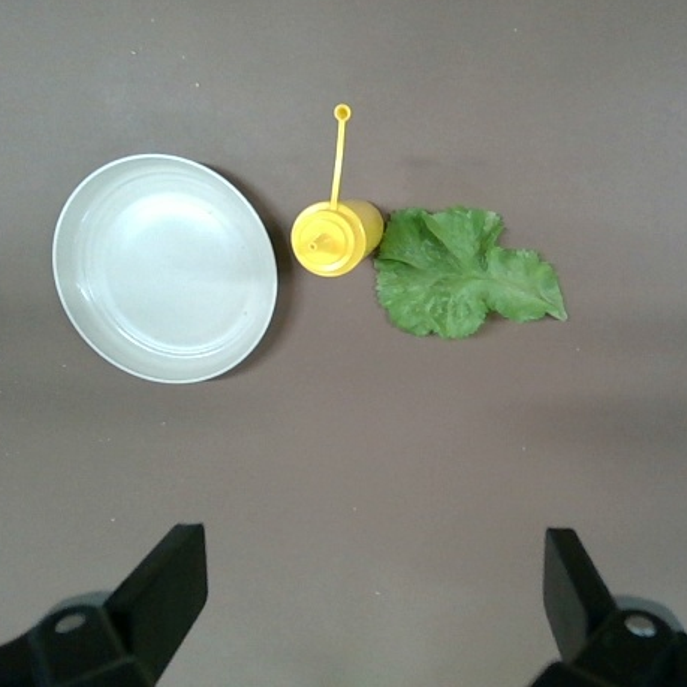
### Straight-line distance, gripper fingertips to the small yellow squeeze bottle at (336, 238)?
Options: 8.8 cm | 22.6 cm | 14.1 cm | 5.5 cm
22.6 cm

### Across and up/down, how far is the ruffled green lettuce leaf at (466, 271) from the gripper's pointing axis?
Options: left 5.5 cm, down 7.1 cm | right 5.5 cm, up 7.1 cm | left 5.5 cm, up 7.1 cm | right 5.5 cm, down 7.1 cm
right 5.5 cm, up 7.1 cm

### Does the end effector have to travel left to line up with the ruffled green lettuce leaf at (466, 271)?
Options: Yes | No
No

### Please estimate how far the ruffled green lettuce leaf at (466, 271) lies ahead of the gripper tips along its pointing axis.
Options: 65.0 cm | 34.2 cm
34.2 cm

